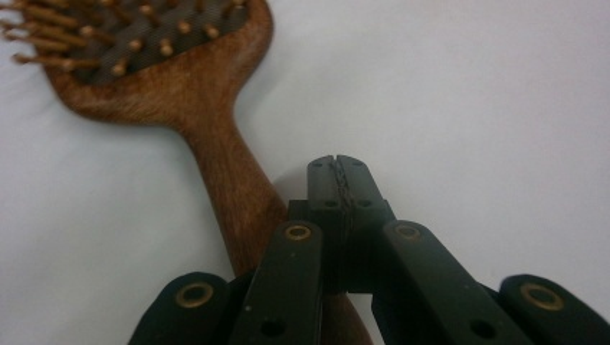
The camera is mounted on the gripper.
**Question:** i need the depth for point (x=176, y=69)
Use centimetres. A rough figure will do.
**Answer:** 10 centimetres

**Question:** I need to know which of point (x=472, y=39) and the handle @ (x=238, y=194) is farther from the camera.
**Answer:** Point (x=472, y=39)

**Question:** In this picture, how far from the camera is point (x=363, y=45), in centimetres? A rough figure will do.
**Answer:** 13 centimetres

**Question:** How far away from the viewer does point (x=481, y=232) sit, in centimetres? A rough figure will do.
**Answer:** 12 centimetres

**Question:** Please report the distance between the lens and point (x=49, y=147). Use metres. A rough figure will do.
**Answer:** 0.11 metres

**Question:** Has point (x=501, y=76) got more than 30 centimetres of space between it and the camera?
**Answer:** Nope

